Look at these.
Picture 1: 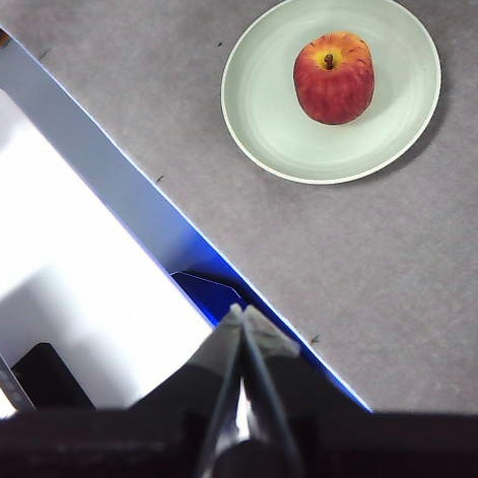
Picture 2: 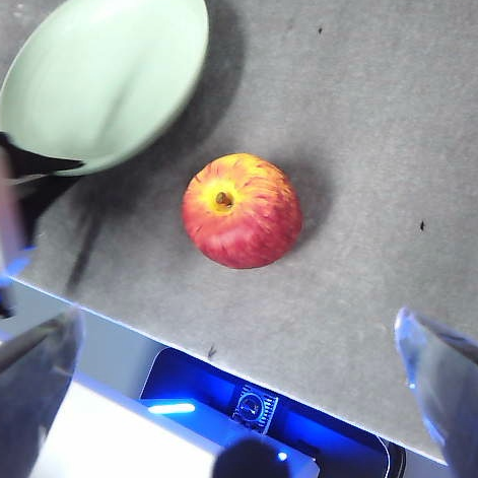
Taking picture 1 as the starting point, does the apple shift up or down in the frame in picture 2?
down
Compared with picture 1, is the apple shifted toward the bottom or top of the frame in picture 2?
bottom
